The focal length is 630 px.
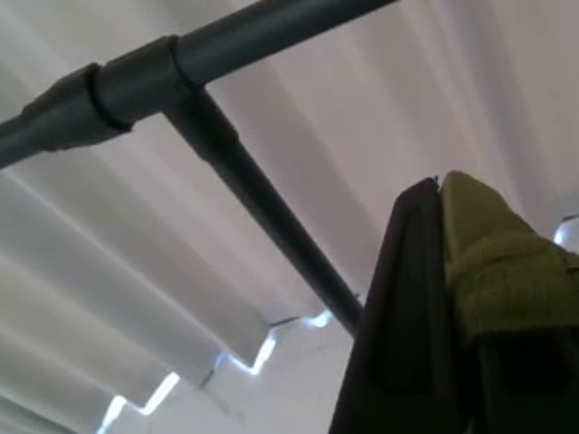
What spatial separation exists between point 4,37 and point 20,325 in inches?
28.59

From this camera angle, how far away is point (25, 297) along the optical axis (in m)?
1.47

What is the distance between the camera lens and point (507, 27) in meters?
1.06

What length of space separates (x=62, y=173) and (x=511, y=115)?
2.892ft

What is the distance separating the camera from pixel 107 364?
165.2 centimetres

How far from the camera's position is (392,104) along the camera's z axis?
1172mm

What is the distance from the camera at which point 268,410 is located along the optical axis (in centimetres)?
153.9

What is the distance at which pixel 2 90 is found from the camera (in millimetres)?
1151

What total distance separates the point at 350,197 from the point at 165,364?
2.173 feet

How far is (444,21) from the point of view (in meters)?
1.02

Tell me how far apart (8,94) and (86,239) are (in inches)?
13.32

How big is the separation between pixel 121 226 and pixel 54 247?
0.14 m

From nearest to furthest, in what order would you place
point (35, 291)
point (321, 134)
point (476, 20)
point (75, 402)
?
point (476, 20), point (321, 134), point (35, 291), point (75, 402)

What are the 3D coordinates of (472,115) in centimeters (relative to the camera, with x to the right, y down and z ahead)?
(35.9, -19.7, 115.8)

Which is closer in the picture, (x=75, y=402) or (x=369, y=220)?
(x=369, y=220)

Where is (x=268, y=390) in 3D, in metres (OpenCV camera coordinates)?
(-0.043, 0.436, 1.577)

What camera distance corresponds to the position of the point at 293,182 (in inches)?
49.44

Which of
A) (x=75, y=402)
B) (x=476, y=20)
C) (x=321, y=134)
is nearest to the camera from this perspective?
(x=476, y=20)

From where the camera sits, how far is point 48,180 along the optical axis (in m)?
1.26

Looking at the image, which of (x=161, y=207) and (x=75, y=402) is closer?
(x=161, y=207)

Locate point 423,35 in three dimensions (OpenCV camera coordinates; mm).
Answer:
(238, -319, 1060)

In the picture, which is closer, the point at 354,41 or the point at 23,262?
the point at 354,41

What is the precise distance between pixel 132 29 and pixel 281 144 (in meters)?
0.34
